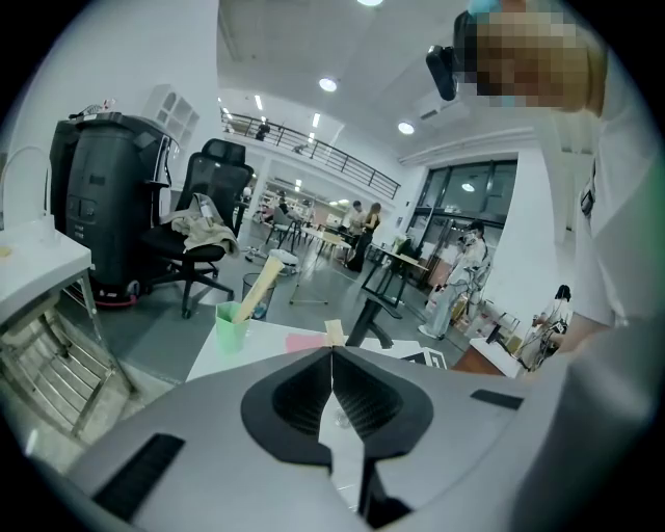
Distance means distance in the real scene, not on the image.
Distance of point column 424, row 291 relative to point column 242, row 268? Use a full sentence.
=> Point column 242, row 268 and point column 424, row 291 sit about 4.58 meters from each other.
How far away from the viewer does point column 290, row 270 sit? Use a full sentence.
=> Relative to the camera, point column 290, row 270 sits at a depth of 2.00 meters.
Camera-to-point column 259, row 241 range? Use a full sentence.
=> Point column 259, row 241 appears at a camera distance of 3.01 meters.
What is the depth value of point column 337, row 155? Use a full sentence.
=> Point column 337, row 155 lies at roughly 5.37 meters from the camera.
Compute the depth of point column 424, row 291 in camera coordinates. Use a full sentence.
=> Point column 424, row 291 sits 4.19 meters from the camera.
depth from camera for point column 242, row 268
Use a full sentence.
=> The depth of point column 242, row 268 is 1.68 meters.
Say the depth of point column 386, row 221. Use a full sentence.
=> Point column 386, row 221 lies at roughly 6.59 meters from the camera.
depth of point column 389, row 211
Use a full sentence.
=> Relative to the camera, point column 389, row 211 sits at a depth of 6.36 meters.
